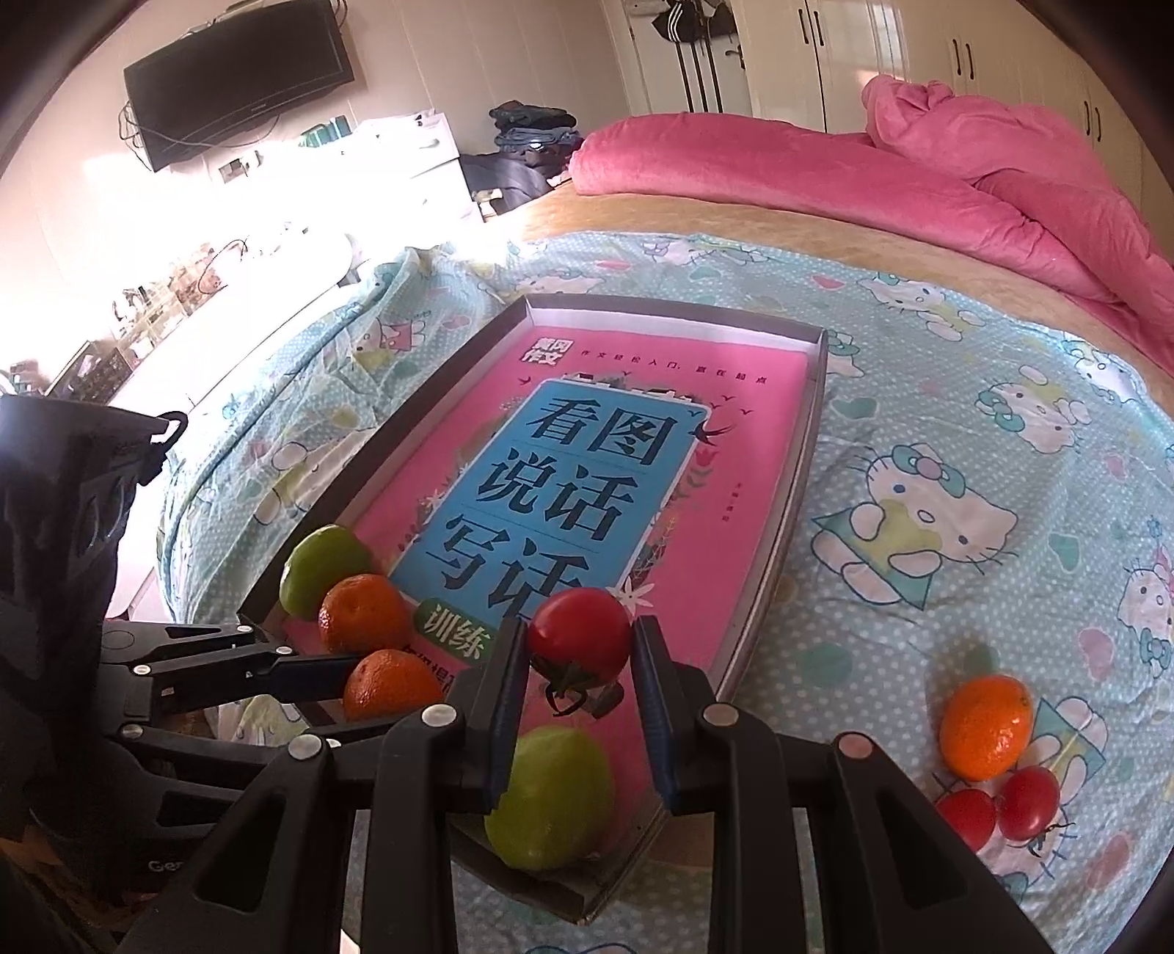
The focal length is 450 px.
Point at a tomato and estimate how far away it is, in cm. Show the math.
Location: (580, 627)
Edges: (579, 683), (581, 587)
Apparent span = √((581 - 579)² + (683 - 587)²) = 96 px
True span ≈ 2.6 cm
Distance from the camera = focal length × true span / apparent span = 450 × 2.6 / 96 = 12.2 cm
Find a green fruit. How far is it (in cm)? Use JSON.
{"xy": [552, 813], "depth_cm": 10.7}
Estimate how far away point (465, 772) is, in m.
0.07
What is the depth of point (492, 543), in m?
0.21
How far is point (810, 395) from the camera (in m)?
0.22
